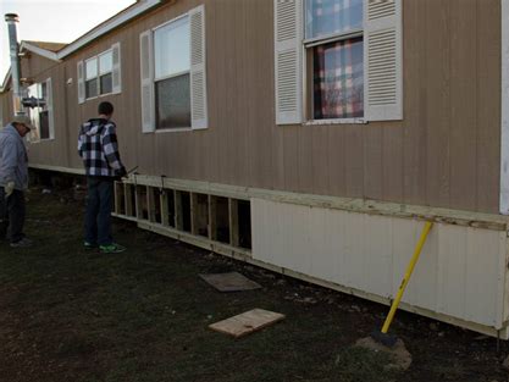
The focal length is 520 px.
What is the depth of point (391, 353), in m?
3.270
